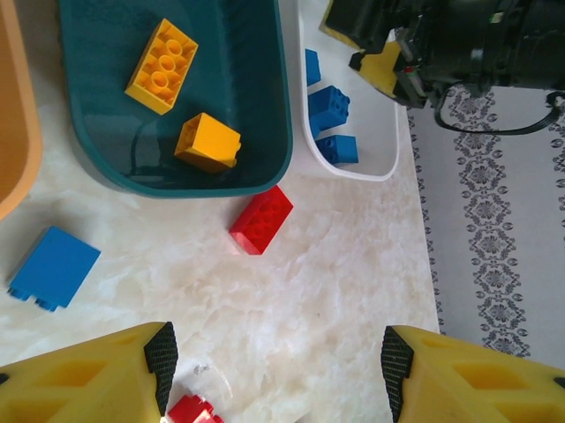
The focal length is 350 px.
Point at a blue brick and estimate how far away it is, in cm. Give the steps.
Location: (51, 275)
Opposite edges: (36, 298), (74, 237)
Size in pixels = sqrt((74 - 36)^2 + (298 - 237)^2) = 72 px
True size: about 3.9 cm
Distance from the camera = focal length * true size / size in pixels = 350 * 3.9 / 72 = 19.0 cm
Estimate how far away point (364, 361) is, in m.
0.44
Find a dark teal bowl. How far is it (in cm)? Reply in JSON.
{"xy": [236, 79], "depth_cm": 32.4}
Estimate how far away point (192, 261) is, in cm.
29.3
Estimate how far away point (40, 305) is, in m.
0.20
